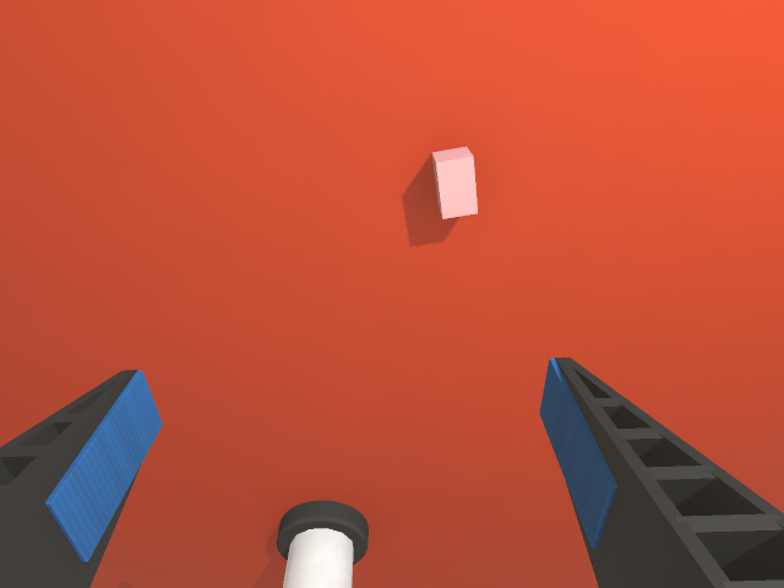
Q1. Is the block on the left or right of the gripper as seen in the photo?
A1. right

Q2. Report fingertip-to-spot at pixel [687, 101] range. Report lengths in centimetres. No need to be exact. Number only.
A2. 29

Q3. How far do the arm's fingertips sit from the spot at pixel [561, 115] in centimetres? No need to be exact. Number only.
A3. 25

Q4. Along the approach vector, what's the offset from the TCP to the block in centimetres? No need to be exact. Number only.
A4. 20

Q5. I want to know the distance between the gripper fingertips and the spot at pixel [63, 249]. Report lengths in centimetres. No need to be exact. Number only.
A5. 31

